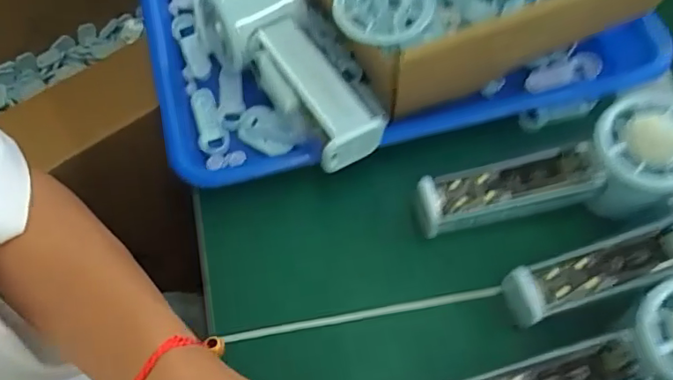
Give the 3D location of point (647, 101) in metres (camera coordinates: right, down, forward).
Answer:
(0.171, -0.049, 0.330)

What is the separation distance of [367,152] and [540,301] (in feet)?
0.417

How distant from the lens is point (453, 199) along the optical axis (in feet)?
1.099

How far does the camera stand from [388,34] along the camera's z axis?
323 mm

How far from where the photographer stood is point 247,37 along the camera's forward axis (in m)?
0.358

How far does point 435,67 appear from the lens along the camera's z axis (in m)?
0.343

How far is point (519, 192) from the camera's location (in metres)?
0.332

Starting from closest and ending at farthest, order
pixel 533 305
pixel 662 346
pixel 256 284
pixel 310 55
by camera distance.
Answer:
1. pixel 662 346
2. pixel 533 305
3. pixel 310 55
4. pixel 256 284

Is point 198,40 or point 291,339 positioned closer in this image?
point 291,339

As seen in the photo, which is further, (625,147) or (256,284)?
(256,284)

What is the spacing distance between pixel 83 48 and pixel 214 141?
621mm

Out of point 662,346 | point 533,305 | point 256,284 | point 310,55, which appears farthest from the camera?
point 256,284

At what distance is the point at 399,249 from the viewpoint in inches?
15.17

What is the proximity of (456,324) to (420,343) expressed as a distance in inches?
0.97

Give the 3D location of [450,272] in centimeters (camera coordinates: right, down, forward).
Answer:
(7.5, 5.6, 37.9)

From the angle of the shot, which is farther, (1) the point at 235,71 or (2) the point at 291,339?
(1) the point at 235,71

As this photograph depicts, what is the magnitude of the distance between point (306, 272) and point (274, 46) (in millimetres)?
156

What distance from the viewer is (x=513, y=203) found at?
33.8cm

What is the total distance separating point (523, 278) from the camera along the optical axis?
31.6cm

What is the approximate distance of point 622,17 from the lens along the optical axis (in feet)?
1.232

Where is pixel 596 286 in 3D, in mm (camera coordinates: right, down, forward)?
(139, 53, 315)

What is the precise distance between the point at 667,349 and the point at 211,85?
0.313 m

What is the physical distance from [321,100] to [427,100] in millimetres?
87
